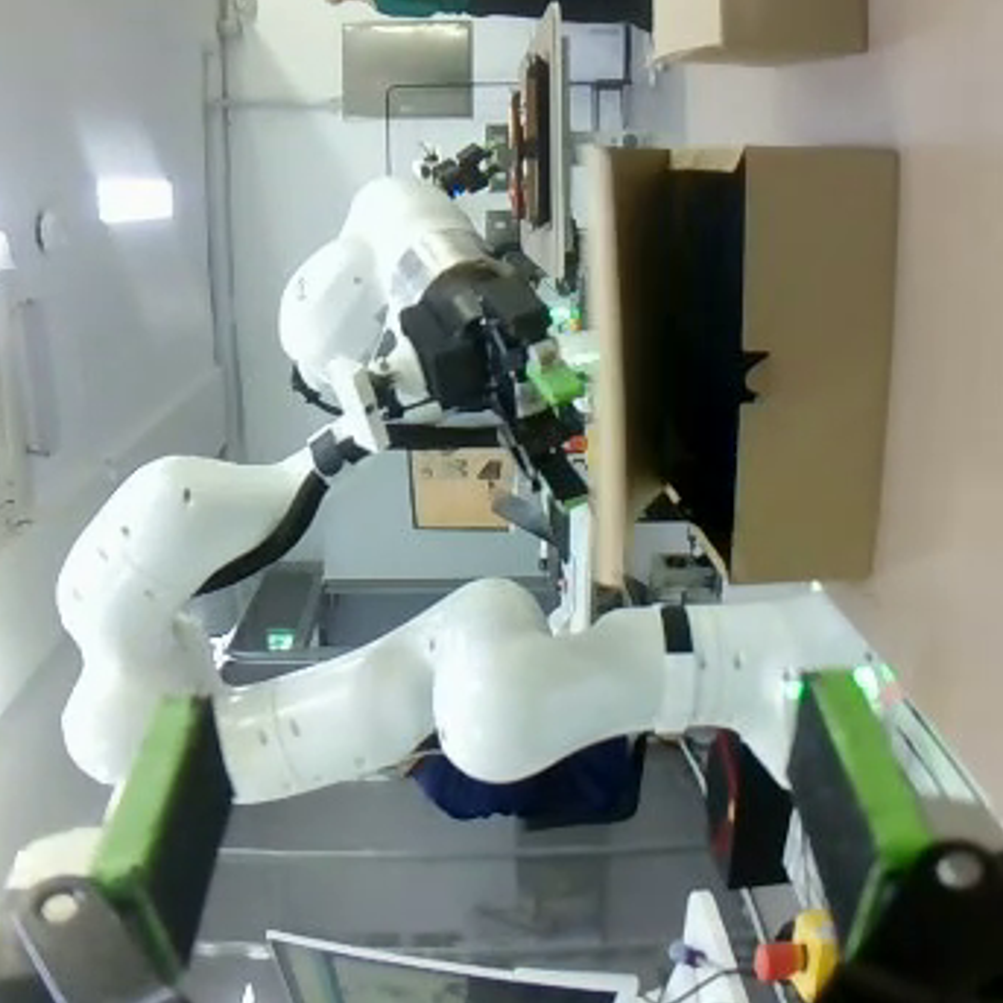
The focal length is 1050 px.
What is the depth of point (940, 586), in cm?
47.3
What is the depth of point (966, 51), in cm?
42.0
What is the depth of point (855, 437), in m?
0.547
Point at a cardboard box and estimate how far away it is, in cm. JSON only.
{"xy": [770, 273], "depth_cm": 52.2}
